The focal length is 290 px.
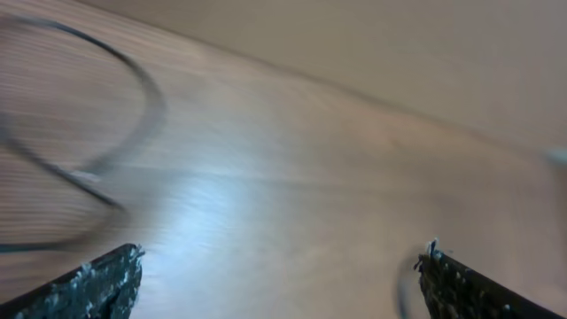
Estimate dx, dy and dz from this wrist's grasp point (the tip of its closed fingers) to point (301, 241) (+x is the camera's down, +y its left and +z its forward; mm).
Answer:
(78, -25, 301)

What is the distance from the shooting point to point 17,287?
0.802 ft

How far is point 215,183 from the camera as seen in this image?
0.35 metres

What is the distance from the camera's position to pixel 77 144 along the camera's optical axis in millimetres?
281

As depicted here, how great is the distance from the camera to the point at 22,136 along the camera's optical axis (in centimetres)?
26.0

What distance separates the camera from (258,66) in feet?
1.32

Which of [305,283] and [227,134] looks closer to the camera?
[227,134]

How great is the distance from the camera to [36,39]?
0.28 metres

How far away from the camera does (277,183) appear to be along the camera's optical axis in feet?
1.28

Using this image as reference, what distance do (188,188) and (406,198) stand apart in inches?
15.16

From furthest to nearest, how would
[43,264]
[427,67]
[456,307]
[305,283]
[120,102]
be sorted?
[427,67] → [305,283] → [120,102] → [43,264] → [456,307]

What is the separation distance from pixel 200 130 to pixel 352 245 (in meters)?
0.28

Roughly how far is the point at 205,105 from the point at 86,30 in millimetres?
141

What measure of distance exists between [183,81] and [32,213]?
0.652 feet

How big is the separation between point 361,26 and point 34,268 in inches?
16.18

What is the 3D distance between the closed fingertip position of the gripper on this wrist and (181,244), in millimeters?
255

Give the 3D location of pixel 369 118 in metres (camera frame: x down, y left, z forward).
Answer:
(-0.073, -0.149, 0.504)

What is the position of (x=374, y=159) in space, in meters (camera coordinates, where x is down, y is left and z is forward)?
(-0.001, -0.154, 0.494)

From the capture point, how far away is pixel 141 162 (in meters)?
0.31

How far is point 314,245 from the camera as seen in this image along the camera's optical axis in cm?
40.6

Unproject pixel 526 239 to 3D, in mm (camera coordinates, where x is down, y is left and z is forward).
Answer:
(210, -638, 750)

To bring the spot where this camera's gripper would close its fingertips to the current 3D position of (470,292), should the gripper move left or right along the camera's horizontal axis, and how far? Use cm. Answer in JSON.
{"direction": "right", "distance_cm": 4.7}

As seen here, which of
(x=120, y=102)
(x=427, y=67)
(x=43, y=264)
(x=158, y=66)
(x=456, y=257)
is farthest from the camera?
(x=456, y=257)

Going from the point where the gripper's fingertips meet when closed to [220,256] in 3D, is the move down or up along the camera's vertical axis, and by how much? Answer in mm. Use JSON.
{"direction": "down", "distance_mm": 79}

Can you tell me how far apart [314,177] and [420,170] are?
0.26 metres

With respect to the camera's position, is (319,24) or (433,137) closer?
(319,24)

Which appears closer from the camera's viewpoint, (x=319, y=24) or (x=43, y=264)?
(x=43, y=264)
